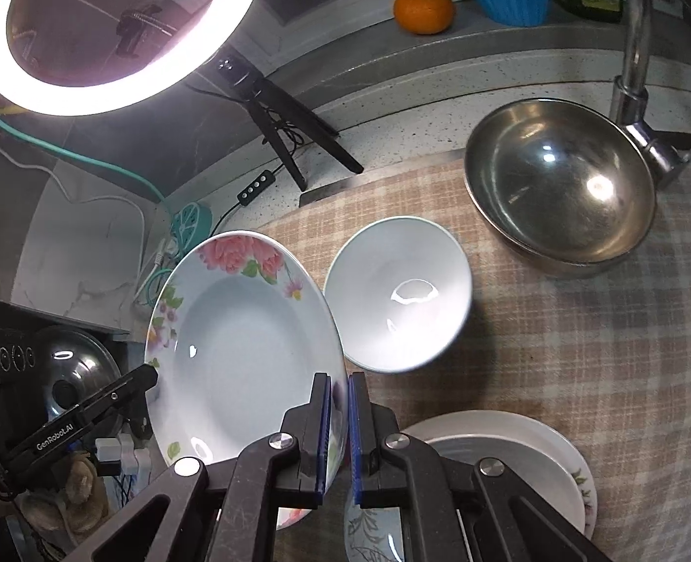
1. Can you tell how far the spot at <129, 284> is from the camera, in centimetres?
About 51.0 centimetres.
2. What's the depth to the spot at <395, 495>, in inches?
About 2.4 inches.
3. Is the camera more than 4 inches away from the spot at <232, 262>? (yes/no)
Yes.
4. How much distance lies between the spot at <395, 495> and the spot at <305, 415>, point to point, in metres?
About 0.040 metres.
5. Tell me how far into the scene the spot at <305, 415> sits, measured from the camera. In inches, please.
About 3.6 inches.
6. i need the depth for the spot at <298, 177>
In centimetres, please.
About 38.6 centimetres.
